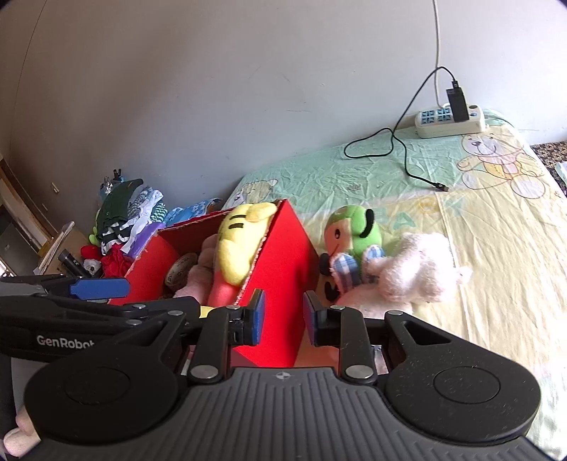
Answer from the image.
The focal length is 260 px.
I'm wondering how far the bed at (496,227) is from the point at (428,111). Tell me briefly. ~37.8 centimeters
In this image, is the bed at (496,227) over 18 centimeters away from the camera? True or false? true
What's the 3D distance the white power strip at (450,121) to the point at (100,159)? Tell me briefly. Looks like 134.0 centimeters.
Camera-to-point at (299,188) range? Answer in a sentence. It's 61.1 centimeters away.
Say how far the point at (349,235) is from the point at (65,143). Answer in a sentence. It's about 148.3 centimeters.
